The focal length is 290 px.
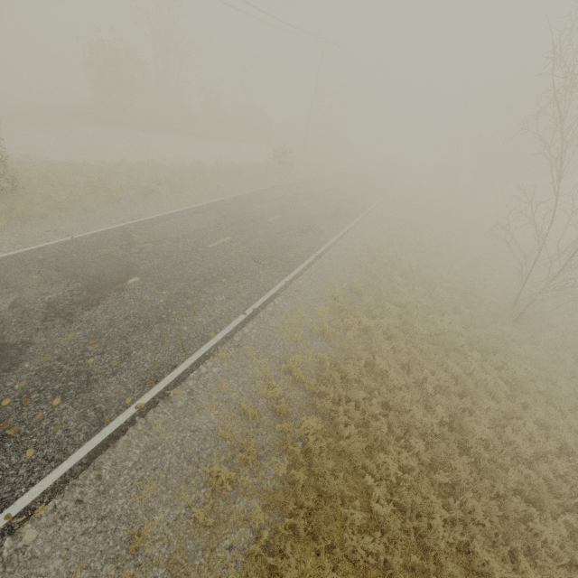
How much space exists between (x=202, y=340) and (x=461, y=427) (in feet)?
26.7

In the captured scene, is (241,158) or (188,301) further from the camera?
(241,158)

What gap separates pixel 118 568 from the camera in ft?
14.8

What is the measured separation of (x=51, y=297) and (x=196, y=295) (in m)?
3.94

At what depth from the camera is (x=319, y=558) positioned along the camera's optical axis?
5.38m

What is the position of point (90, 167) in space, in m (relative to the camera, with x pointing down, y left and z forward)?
(-7.26, 11.85, 17.28)

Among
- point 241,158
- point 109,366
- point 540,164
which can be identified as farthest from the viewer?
point 540,164

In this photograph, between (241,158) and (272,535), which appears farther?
(241,158)

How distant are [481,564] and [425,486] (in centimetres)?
166

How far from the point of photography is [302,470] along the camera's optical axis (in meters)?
6.43

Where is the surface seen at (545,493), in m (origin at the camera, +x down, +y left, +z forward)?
(4.95, -6.20, 7.00)

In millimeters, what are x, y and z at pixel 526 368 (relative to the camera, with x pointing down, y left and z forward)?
(3286, -9748, 11883)

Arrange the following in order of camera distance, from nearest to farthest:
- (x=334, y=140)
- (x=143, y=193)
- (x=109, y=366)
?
(x=109, y=366)
(x=143, y=193)
(x=334, y=140)

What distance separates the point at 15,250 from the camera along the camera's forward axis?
9.57 m

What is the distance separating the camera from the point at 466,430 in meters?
8.02

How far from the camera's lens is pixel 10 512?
4.61 m

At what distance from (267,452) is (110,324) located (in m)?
5.36

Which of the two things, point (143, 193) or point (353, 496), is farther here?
point (143, 193)

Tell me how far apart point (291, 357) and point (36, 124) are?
2766 cm

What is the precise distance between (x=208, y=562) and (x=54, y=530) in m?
2.53

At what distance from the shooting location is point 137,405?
21.1 feet

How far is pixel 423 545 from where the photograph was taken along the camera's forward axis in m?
5.93
